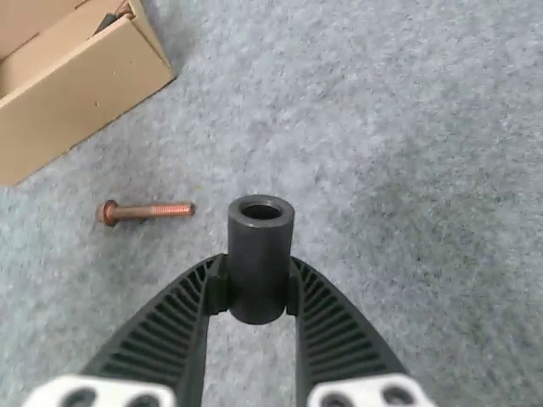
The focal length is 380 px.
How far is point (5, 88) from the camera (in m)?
0.412
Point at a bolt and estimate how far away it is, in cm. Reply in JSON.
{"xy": [144, 210], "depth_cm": 28.2}
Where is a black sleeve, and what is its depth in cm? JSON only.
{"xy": [259, 253], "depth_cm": 11.2}
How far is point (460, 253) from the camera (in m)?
0.219
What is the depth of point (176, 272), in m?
0.267
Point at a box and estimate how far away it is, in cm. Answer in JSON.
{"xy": [76, 94], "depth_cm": 30.6}
